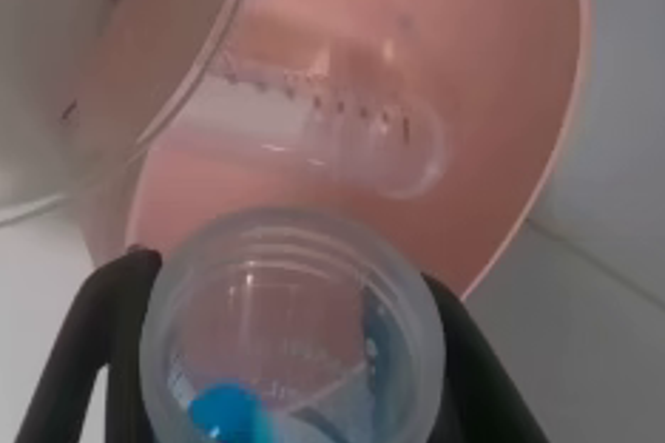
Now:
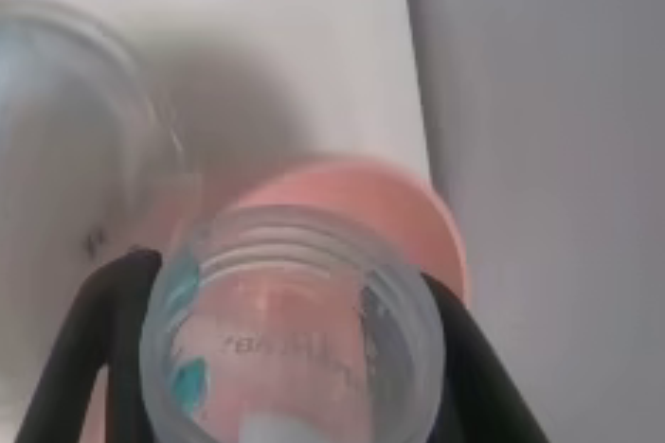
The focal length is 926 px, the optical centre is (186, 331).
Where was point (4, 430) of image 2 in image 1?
[6, 210]
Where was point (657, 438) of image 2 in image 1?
out of view
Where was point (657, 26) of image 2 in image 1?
out of view
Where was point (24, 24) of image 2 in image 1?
out of view
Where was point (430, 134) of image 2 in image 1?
out of view
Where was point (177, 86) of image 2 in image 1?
out of view
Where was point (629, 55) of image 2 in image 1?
out of view
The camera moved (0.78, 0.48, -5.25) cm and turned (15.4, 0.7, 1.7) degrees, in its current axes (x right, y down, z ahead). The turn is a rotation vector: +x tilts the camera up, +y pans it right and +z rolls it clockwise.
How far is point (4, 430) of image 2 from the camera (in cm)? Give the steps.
In image 1: (6, 210)
Lens distortion: small
Without the rotation = (6, 210) rotated by (-15.4, -0.7, -1.7) degrees = (-6, 466)
Shift in y = 466 - 430 = 36 px
Pixels from centre = 466 - 331 = 135 px
Depth = (focal length * move down - pixels from centre * move ahead) / shift = (926 * 0.48 - 135 * (-5.25)) / 36 = (444.48 - (-708.75)) / 36 = 1153.23 / 36 = 32.0 cm
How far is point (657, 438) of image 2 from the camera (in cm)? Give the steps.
In image 1: out of view, so can't triangulate
Estimated depth ≈ 38.0 cm
